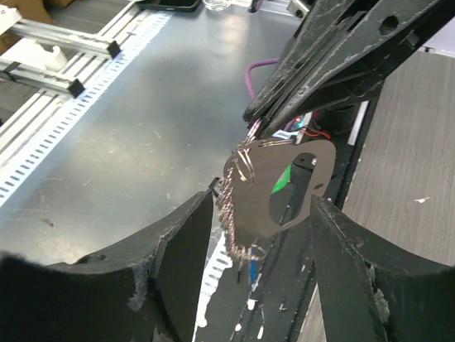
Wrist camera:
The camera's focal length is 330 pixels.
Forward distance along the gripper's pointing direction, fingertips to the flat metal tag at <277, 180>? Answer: About 34 millimetres.
